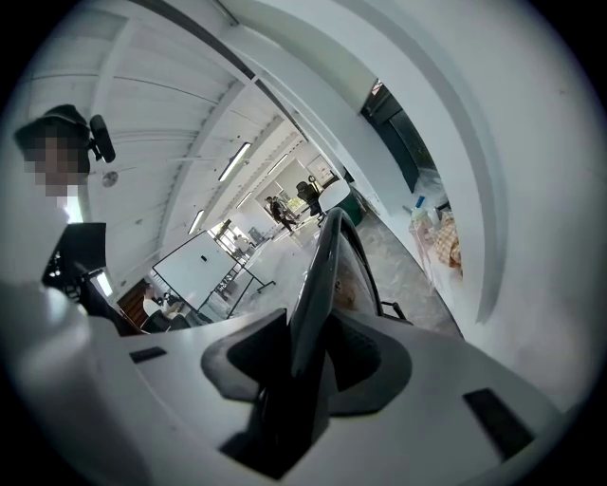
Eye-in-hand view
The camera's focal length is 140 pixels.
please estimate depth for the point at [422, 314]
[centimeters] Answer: 69.3 cm
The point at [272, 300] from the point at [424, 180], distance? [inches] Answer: 99.1 in
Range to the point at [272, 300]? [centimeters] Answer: 231.6 cm
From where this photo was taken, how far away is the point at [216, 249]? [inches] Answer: 96.6 in
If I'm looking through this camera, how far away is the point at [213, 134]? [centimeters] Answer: 203.9 cm
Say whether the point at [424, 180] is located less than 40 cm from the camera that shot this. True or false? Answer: false
